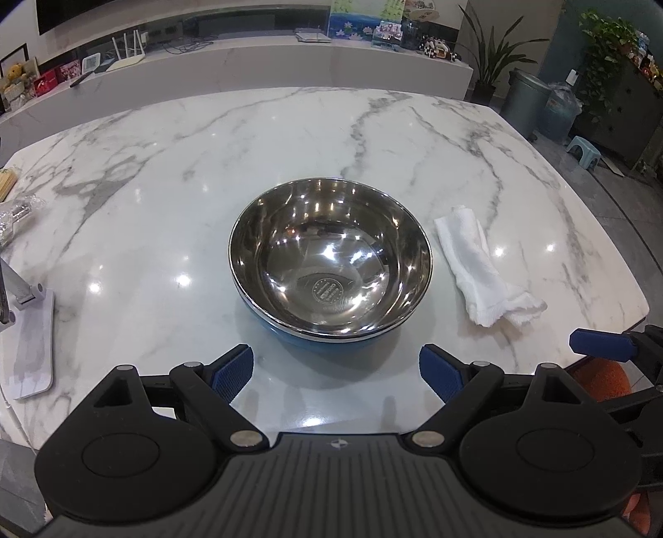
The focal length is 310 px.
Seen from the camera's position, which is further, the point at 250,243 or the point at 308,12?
the point at 308,12

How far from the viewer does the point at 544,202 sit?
1.235ft

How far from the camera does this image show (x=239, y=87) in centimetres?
116.3

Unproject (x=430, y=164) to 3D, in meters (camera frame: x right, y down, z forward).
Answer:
(0.123, -0.149, 0.378)

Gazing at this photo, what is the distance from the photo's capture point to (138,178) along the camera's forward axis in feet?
0.999

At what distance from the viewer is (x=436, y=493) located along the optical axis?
44 millimetres

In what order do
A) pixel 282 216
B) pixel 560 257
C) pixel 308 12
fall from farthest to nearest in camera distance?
1. pixel 308 12
2. pixel 560 257
3. pixel 282 216

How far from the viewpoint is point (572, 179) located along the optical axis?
1.358m

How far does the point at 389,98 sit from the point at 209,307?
49.4 cm

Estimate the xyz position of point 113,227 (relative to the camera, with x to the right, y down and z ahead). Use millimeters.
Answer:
(-232, -51, 257)

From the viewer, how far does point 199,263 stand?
9.67 inches

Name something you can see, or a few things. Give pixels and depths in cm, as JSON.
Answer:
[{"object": "crumpled white cloth", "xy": [483, 269], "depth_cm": 25.7}, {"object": "marble counter", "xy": [269, 70], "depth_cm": 113.5}, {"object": "white marble table", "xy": [249, 137], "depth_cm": 37.0}, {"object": "steel bowl", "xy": [332, 257], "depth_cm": 22.1}]

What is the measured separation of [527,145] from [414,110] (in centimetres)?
24.5

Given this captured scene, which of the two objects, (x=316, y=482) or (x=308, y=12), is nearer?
(x=316, y=482)

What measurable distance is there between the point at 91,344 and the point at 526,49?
235.4 cm

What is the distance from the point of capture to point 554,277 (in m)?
0.289

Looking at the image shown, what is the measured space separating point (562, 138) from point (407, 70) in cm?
127.1

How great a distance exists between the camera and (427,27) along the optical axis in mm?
1180
